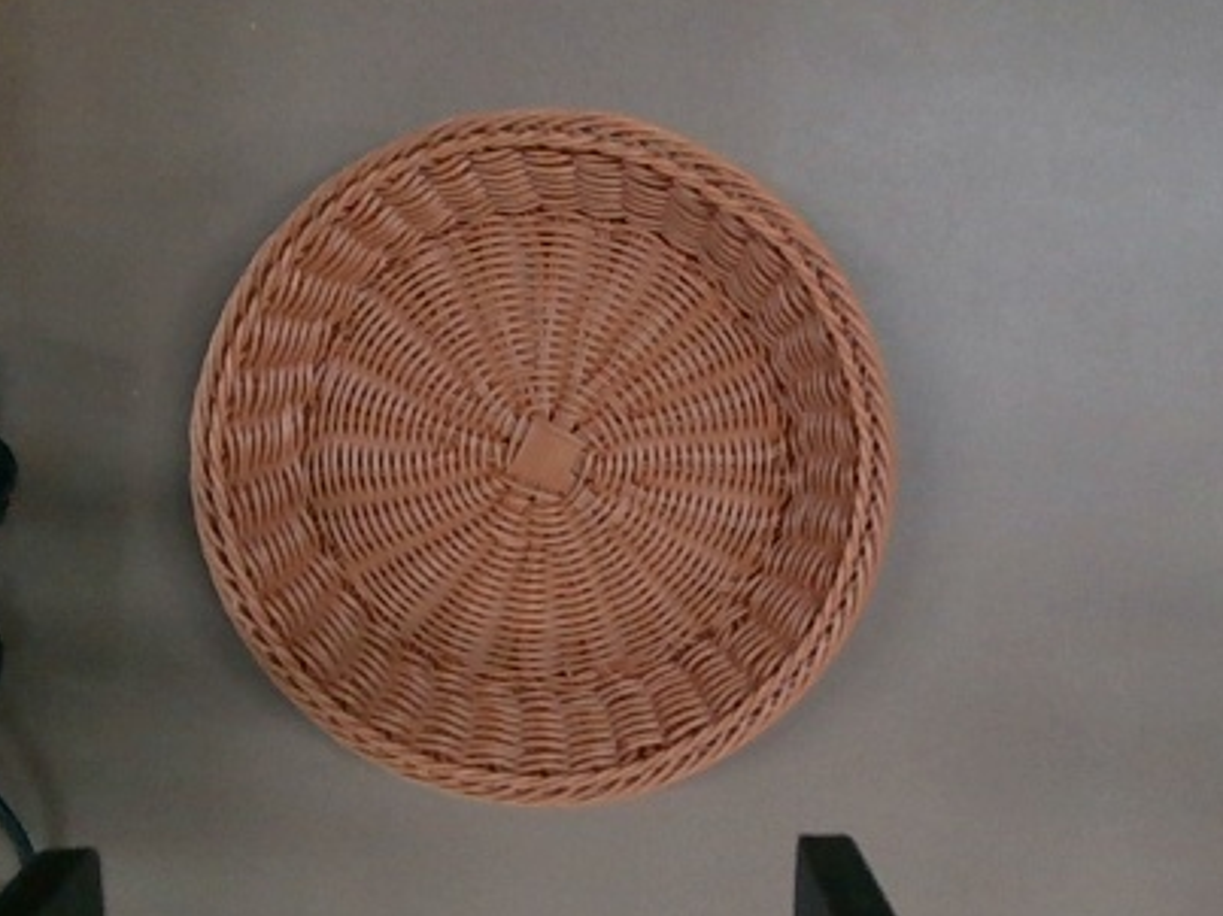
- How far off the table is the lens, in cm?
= 54.5
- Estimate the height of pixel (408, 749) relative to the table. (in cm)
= 5.5
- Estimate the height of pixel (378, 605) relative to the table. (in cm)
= 1.5
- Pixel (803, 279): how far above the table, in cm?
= 5.8
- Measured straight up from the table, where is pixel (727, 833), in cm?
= 0.0
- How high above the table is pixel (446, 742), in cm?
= 4.5
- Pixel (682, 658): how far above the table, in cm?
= 1.8
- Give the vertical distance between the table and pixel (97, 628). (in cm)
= 0.0
